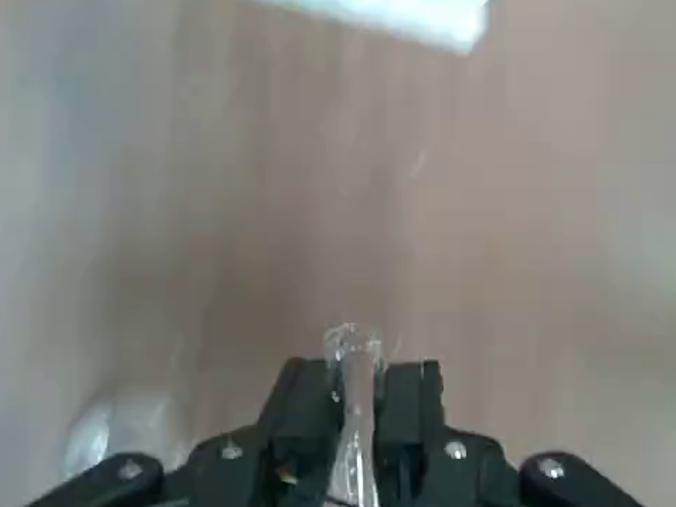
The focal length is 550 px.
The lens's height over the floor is 34cm.
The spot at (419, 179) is 0cm above the floor.
